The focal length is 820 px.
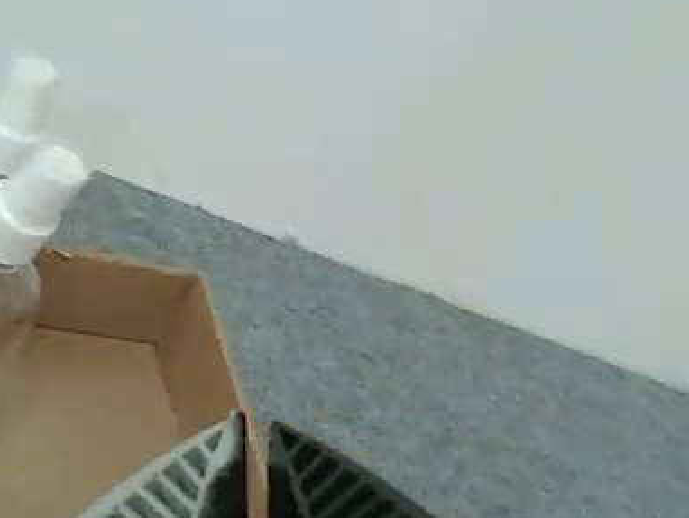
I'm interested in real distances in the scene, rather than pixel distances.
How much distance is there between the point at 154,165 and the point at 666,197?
421mm

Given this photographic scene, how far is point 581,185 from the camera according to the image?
2.216 feet

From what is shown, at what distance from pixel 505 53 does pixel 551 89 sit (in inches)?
1.86

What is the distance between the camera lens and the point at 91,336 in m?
0.47

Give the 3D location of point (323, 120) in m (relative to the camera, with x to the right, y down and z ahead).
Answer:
(-0.015, -0.102, 0.609)

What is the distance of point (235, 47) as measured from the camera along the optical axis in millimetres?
563

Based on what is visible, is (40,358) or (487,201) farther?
(487,201)

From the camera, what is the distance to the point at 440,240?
2.292ft

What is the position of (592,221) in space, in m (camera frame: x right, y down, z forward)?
(0.211, -0.032, 0.706)

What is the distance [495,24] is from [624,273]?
29.4 cm

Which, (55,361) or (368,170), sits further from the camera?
(368,170)

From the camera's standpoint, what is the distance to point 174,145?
0.60m

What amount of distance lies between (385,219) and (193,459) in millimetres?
563

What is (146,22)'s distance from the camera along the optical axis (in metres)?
0.54

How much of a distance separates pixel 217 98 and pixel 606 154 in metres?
0.31

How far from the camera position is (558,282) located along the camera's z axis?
2.472ft

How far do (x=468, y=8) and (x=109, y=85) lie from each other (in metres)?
0.25

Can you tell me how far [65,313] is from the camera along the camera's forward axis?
1.512ft

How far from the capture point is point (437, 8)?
56.3 centimetres

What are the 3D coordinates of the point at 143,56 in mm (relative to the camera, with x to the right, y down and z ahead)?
(-135, -135, 555)
